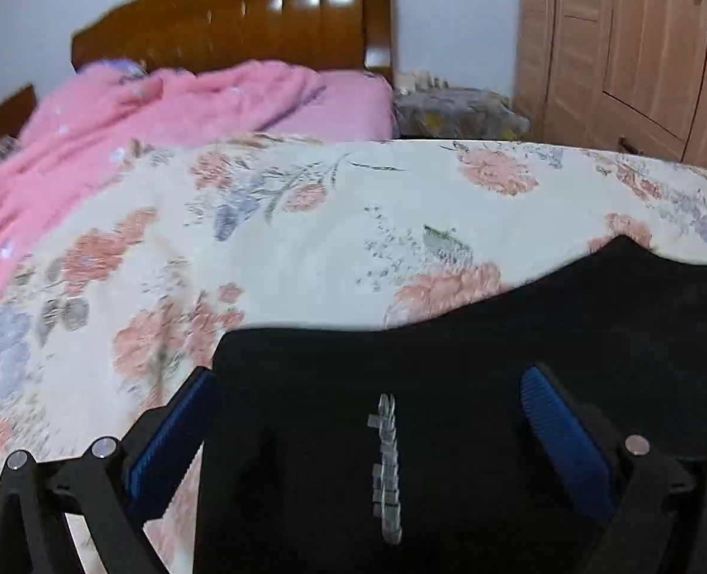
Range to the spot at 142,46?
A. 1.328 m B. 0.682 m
A
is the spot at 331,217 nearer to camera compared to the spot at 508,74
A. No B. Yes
B
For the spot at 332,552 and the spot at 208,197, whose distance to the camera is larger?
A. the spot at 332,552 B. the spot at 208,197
B
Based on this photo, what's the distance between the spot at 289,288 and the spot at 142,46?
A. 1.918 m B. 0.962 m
A
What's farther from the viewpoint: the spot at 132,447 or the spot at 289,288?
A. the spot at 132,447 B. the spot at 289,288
B
